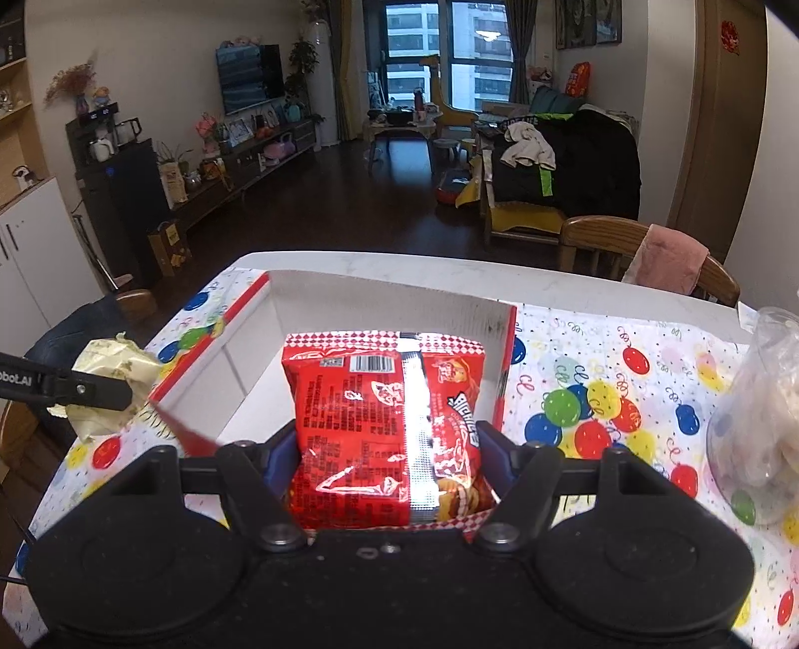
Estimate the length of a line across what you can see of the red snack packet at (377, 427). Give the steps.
True span: about 6.4 cm
Endpoints: (297, 432), (474, 423)
Span in pixels = sqrt((474 - 297)^2 + (432 - 423)^2) = 177 px
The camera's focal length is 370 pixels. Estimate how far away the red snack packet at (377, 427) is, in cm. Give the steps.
Depth = focal length * true span / span in pixels = 370 * 6.4 / 177 = 13.4 cm
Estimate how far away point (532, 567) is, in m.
0.05
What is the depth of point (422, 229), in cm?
230.6
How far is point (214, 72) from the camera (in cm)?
242.7
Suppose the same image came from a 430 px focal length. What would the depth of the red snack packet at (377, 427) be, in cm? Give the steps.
Depth = focal length * true span / span in pixels = 430 * 6.4 / 177 = 15.5 cm
